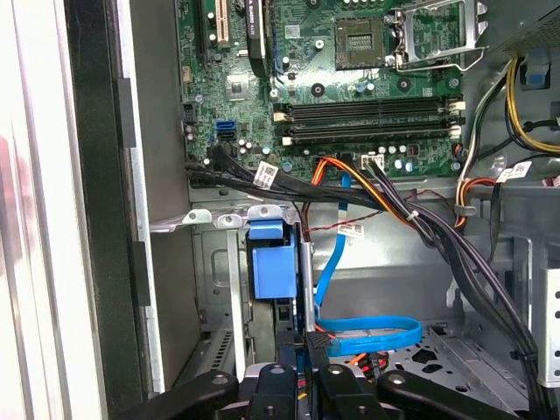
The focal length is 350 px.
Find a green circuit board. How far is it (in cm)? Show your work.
Pixel: (222, 89)
Opposite edges: (182, 89), (460, 89)
Size in pixels = 460 − 182 = 278 px
Real size ≈ 24.6 cm
Depth = focal length × real size / size in pixels = 350 × 24.6 / 278 = 31.0 cm
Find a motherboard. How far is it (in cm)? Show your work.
Pixel: (292, 82)
Opposite edges: (182, 90), (460, 90)
Size in pixels = 460 − 182 = 278 px
Real size ≈ 24.6 cm
Depth = focal length × real size / size in pixels = 350 × 24.6 / 278 = 31.0 cm
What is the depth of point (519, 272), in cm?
31.0
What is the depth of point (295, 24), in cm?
30.2
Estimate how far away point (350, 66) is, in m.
0.30
